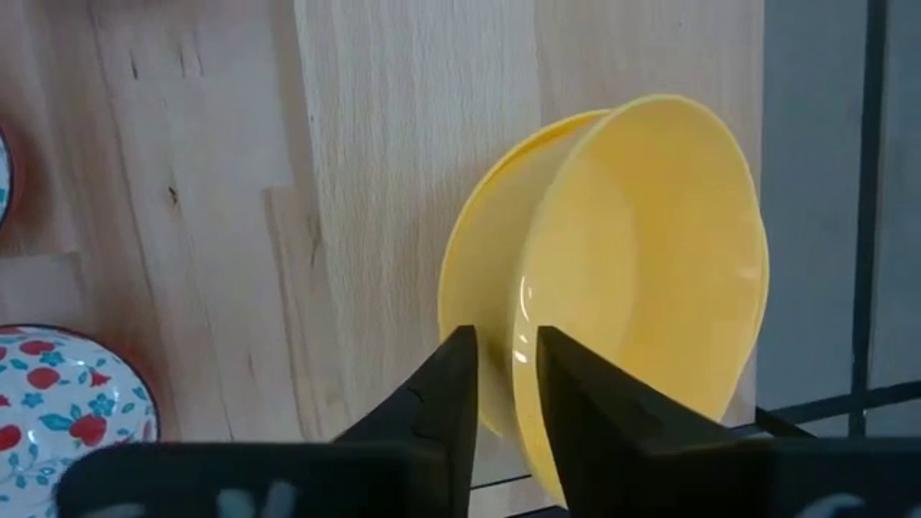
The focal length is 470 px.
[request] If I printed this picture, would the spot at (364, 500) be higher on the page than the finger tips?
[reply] no
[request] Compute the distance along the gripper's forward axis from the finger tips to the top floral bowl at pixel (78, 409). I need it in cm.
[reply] 14.0cm
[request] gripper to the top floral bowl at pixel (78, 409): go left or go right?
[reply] left
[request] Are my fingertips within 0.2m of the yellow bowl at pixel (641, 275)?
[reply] yes
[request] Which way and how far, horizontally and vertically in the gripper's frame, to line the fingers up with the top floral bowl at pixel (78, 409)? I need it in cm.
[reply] left 25.0cm, down 13.1cm
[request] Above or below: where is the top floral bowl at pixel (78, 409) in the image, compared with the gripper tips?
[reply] below
